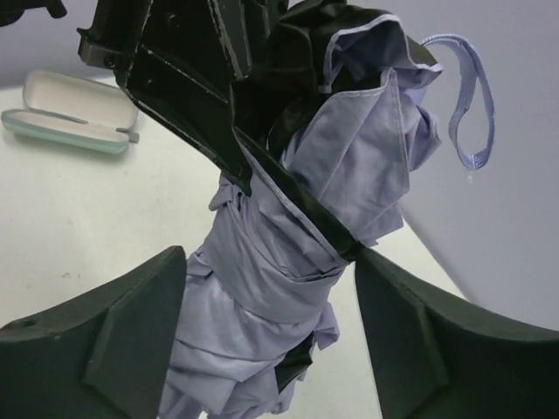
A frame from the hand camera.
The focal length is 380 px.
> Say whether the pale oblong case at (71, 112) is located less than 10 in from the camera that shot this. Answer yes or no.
no
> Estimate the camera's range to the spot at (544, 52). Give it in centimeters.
50.4
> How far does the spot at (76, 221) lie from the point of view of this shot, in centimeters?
55.3
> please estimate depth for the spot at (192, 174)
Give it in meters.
0.666
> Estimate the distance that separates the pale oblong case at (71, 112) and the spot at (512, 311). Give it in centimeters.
83.8
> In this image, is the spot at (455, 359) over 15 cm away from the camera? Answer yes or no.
no
